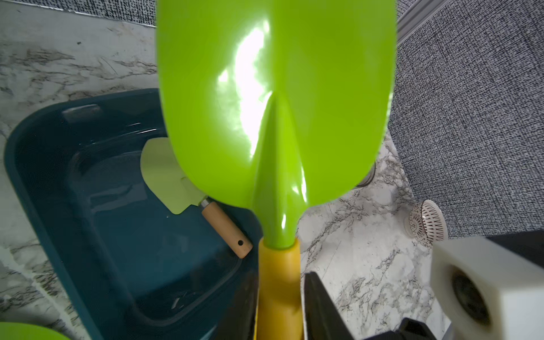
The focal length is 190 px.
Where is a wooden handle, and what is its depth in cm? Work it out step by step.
Position in the image: (231, 234)
Endpoints: (206, 206), (247, 253)
Size in the image = sqrt((247 - 206)^2 + (253 - 206)^2) = 62 px
True size ≈ 7.8 cm
Depth = focal length * true size / size in the image = 190 * 7.8 / 62 = 23.9 cm
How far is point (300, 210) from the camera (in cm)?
8.3
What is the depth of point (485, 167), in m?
0.449
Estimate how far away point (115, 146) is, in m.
0.227
